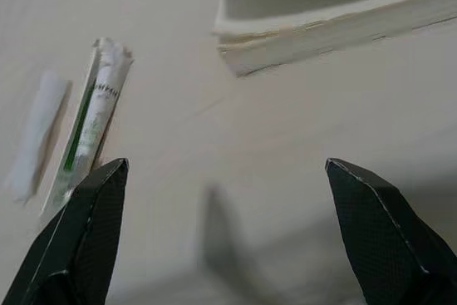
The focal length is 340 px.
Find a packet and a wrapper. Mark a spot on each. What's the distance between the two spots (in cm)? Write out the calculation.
Packet: at (92, 125), depth ~ 23.8 cm
Wrapper: at (37, 135), depth ~ 27.4 cm
Gap across the image ~ 5.7 cm
Depth gap = 27.4 - 23.8 = 3.6 cm
Distance = sqrt(gap across the image**2 + depth gap**2) = sqrt(5.7**2 + 3.6**2) = 6.7 cm
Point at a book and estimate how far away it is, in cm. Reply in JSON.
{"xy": [332, 6], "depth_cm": 15.3}
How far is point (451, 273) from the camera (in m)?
0.063
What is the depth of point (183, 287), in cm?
18.1
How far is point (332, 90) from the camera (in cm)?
15.6
